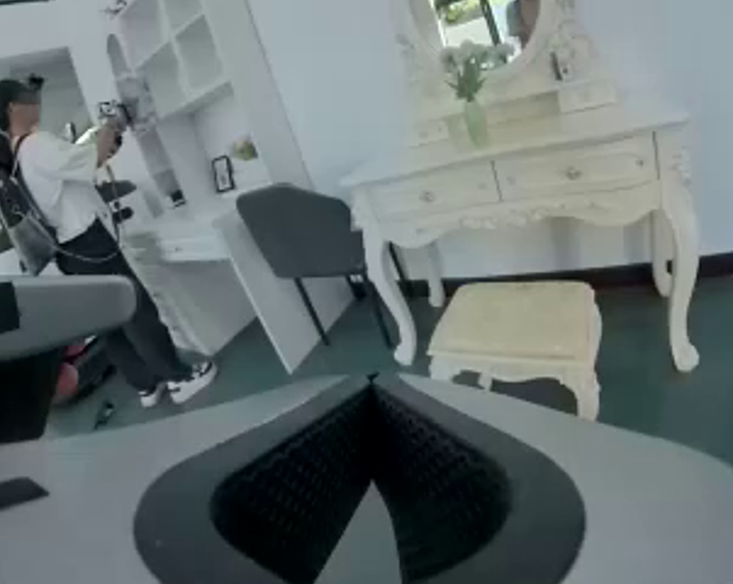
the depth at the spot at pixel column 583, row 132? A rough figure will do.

75cm.

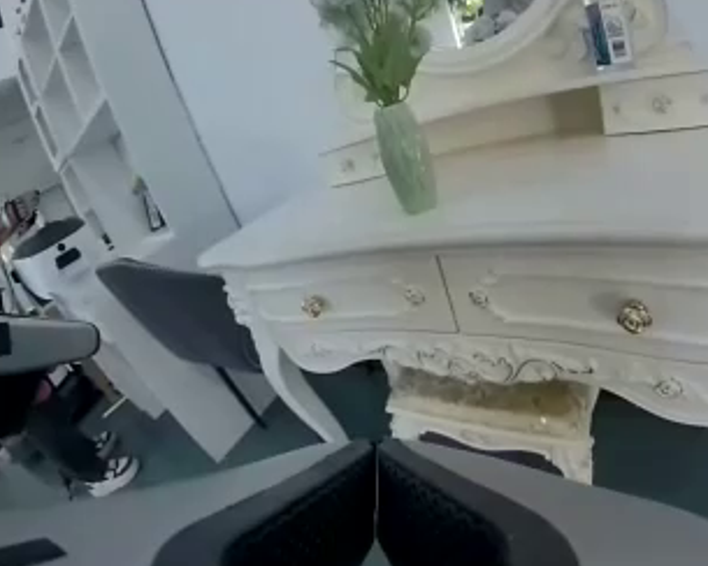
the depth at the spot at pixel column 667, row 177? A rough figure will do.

27cm.

